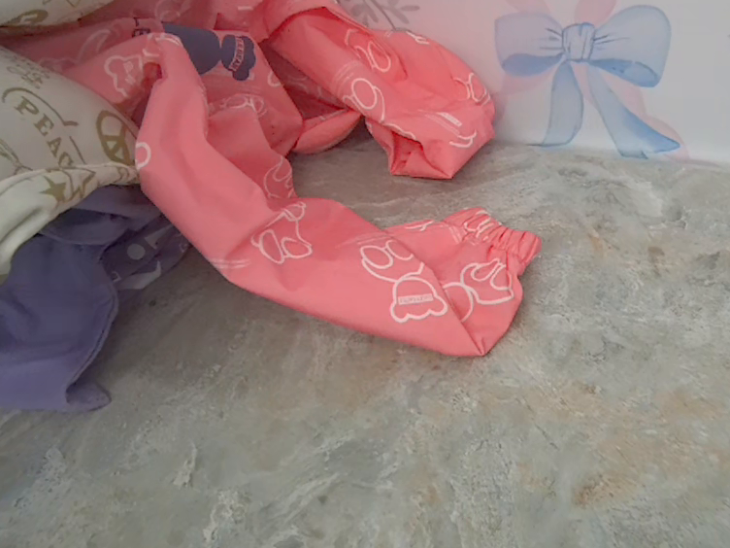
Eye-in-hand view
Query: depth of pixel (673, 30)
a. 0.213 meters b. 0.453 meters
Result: b
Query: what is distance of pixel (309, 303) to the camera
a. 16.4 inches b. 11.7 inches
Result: a
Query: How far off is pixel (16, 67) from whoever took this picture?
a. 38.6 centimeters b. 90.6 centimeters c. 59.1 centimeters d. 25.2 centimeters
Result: a
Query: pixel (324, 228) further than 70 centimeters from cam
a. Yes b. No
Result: b
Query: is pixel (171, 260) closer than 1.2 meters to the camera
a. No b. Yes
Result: b
